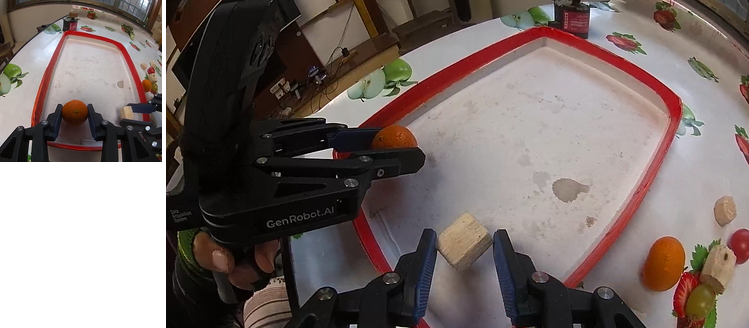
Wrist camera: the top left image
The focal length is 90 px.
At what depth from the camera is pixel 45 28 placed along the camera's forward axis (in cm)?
27.0

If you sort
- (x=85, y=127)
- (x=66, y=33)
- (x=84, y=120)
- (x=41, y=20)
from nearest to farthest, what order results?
1. (x=84, y=120)
2. (x=85, y=127)
3. (x=66, y=33)
4. (x=41, y=20)

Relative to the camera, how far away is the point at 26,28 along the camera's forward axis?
3.985 feet

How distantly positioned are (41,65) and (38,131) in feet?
0.503

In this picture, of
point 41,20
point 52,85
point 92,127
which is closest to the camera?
point 92,127

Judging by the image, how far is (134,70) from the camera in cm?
19.9

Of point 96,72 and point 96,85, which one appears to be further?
point 96,72

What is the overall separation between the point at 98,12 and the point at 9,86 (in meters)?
0.659

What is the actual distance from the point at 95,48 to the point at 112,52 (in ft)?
0.218

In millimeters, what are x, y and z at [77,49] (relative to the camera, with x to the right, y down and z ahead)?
(-9, -91, 235)

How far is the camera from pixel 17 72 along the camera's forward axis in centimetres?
15.0

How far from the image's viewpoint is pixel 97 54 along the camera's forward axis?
23.9cm

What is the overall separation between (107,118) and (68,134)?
2.91 inches

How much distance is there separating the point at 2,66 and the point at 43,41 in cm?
145.9

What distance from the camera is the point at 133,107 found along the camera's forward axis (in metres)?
0.129

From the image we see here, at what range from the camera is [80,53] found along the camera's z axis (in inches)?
8.94

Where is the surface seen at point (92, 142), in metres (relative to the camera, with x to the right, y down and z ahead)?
(0.021, 0.098, 0.110)

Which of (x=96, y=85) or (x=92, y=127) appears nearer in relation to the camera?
(x=92, y=127)

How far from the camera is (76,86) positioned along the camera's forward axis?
165 mm

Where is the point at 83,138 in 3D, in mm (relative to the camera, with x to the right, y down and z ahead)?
(5, 90, 112)

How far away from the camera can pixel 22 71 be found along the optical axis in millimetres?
156

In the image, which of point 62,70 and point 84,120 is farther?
point 62,70

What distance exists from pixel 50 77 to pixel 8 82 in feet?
0.315
